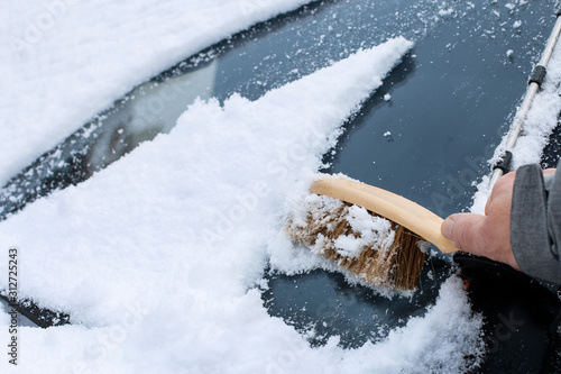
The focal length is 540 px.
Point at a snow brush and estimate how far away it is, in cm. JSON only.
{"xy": [368, 230], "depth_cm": 51.5}
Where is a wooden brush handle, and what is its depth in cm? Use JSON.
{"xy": [387, 208], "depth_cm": 49.4}
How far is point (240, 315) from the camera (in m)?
0.502
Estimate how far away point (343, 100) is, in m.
0.614
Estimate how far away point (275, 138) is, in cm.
59.9
